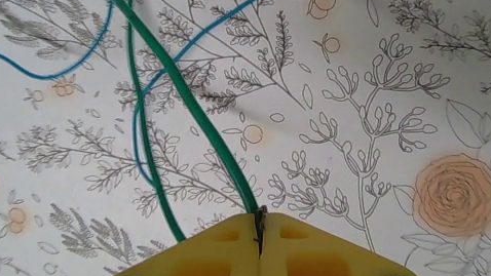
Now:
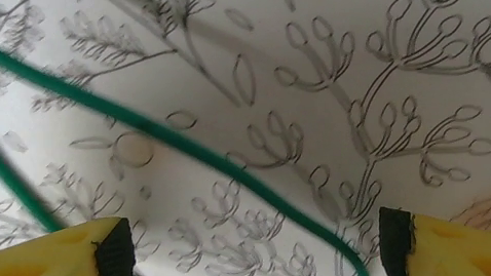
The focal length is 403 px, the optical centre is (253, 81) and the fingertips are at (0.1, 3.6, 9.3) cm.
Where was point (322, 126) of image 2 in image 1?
[346, 119]
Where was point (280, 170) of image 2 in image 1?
[326, 144]
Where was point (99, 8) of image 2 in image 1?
[241, 65]
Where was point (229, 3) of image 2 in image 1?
[300, 60]
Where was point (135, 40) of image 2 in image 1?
[256, 79]
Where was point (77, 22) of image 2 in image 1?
[231, 71]
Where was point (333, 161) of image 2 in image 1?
[353, 138]
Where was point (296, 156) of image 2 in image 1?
[334, 136]
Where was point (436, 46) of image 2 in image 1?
[397, 77]
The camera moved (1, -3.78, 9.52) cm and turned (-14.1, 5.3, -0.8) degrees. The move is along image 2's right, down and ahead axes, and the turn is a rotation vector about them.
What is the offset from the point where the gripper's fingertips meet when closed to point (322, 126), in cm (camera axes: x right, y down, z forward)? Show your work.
In image 1: (346, 119)
Lens distortion: small
With the camera's turn undone = (346, 119) rotated by (14.1, -5.3, 0.8) degrees = (308, 20)
Parallax in y = 20 - 126 = -106 px
Pixels from centre = 20 - 81 = -61 px
Depth = (focal length * move down - pixels from centre * move ahead) / parallax = (403 * (-3.78) - (-61) * 9.52) / (-106) = (-1523.34 - (-580.72)) / (-106) = -942.62 / (-106) = 8.9 cm
Right of the camera = (x - centre x) * depth / focal length = (322 - 253) * 8.9 / 403 = 1.5 cm
Down from the camera = (y - centre y) * depth / focal length = (126 - 81) * 8.9 / 403 = 1.0 cm
From the fingertips = (right, down, depth) - fingertips = (1.5, 1.0, 8.9) - (0.1, 3.6, 9.3) = (1.4, -2.6, -0.4) cm
Between the fingers? no
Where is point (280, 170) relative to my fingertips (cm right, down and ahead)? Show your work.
In image 1: (326, 144)
Lens distortion: small
With the camera's turn undone = (326, 144) rotated by (14.1, -5.3, 0.8) degrees = (287, 45)
Parallax in y = 45 - 170 = -125 px
Pixels from centre = 45 - 81 = -36 px
Depth = (focal length * move down - pixels from centre * move ahead) / parallax = (403 * (-3.78) - (-36) * 9.52) / (-125) = (-1523.34 - (-342.72)) / (-125) = -1180.62 / (-125) = 9.4 cm
Right of the camera = (x - centre x) * depth / focal length = (280 - 253) * 9.4 / 403 = 0.6 cm
Down from the camera = (y - centre y) * depth / focal length = (170 - 81) * 9.4 / 403 = 2.1 cm
From the fingertips = (right, down, depth) - fingertips = (0.6, 2.1, 9.4) - (0.1, 3.6, 9.3) = (0.5, -1.5, 0.1) cm
Between the fingers? maybe
